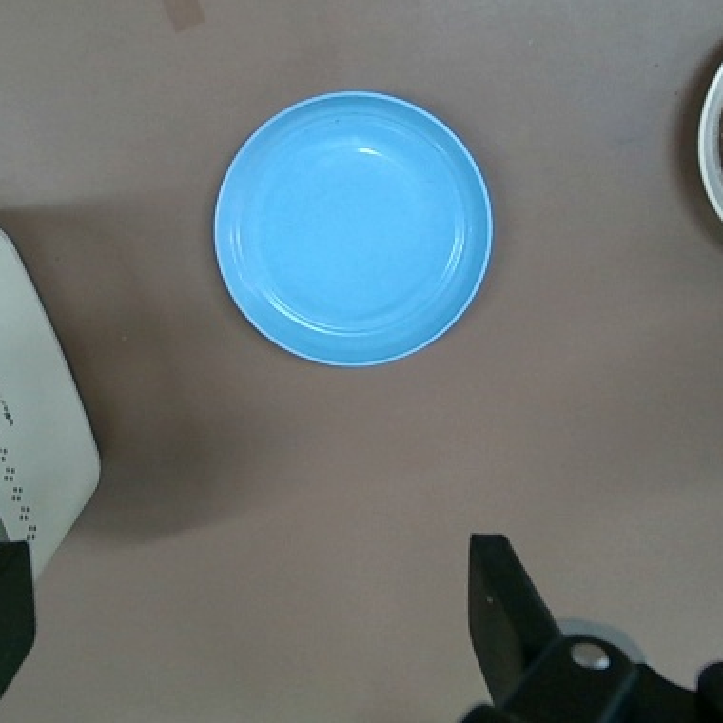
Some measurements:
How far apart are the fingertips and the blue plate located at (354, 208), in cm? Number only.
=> 39.5
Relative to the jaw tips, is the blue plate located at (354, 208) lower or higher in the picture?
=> higher
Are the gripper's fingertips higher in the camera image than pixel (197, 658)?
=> yes
